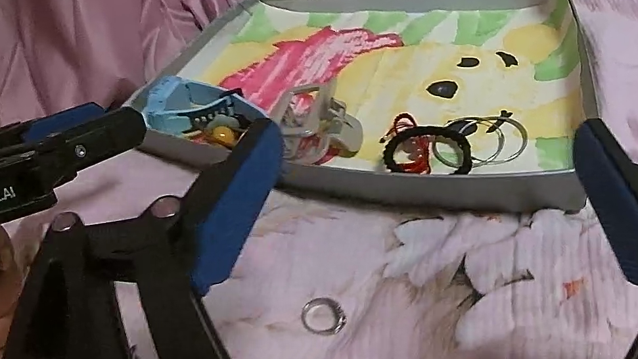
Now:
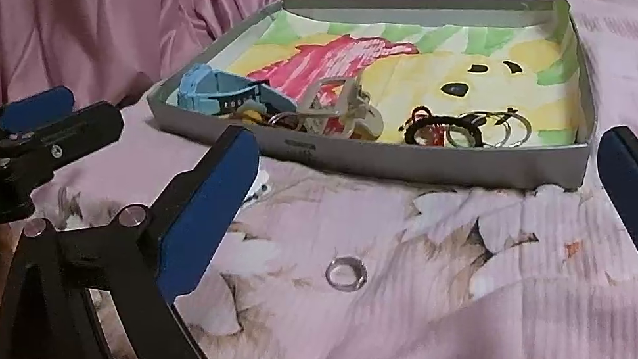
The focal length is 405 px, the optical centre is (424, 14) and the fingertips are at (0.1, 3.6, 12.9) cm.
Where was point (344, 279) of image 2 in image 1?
[321, 322]
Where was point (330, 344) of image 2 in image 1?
out of view
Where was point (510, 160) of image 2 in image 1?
[502, 184]
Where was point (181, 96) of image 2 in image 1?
[149, 115]
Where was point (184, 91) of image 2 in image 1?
[152, 109]
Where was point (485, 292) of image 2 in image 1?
[473, 341]
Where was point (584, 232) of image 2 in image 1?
[585, 268]
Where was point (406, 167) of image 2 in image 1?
[385, 194]
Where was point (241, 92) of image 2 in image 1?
[212, 104]
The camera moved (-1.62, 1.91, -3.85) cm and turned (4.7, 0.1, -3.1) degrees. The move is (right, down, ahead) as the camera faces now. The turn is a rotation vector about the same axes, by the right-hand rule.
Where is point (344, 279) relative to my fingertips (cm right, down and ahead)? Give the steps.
Match in image 1: (321, 322)
Lens distortion: too large to triangulate
Estimated depth ≈ 16.9 cm
Right of the camera ≈ -4.0 cm
Down from the camera ≈ 13.4 cm
From the fingertips = (right, down, depth) − fingertips = (-4.0, 13.4, 16.9) − (0.1, 3.6, 12.9) = (-4.1, 9.8, 4.0) cm
Between the fingers? no
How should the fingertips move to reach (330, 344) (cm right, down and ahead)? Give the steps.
Match in image 1: out of view, so can't triangulate
Estimated depth ≈ 12.7 cm
Right of the camera ≈ -4.0 cm
Down from the camera ≈ 14.2 cm
From the fingertips = (right, down, depth) − fingertips = (-4.0, 14.2, 12.7) − (0.1, 3.6, 12.9) = (-4.1, 10.6, -0.2) cm
Between the fingers? no
